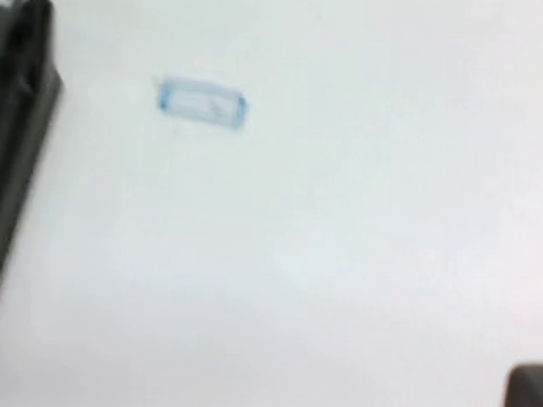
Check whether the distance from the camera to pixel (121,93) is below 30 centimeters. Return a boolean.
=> false
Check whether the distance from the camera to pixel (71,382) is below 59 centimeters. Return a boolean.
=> true
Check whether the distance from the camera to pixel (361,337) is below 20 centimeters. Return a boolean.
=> false
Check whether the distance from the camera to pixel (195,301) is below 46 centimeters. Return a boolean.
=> true
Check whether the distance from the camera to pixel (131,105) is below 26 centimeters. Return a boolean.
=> false
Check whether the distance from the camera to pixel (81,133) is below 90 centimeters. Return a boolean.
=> true
